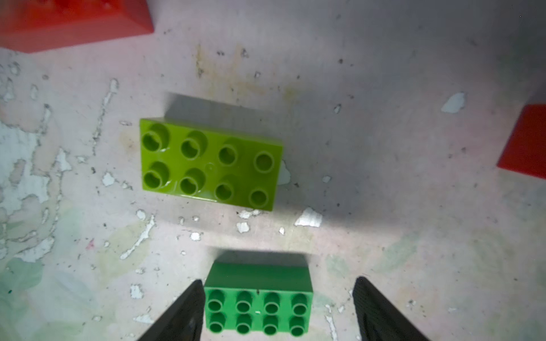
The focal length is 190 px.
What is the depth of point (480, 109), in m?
0.102
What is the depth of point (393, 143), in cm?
10.7
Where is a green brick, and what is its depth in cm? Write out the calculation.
Pixel: (209, 165)
Opposite edges: (141, 152), (278, 175)
Apparent span = √((278 − 141)² + (175 − 152)²) = 139 px
Physical span ≈ 6.4 cm
Distance = focal length × physical span ÷ apparent span = 190 × 6.4 ÷ 139 = 8.7 cm
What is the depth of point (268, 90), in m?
0.099
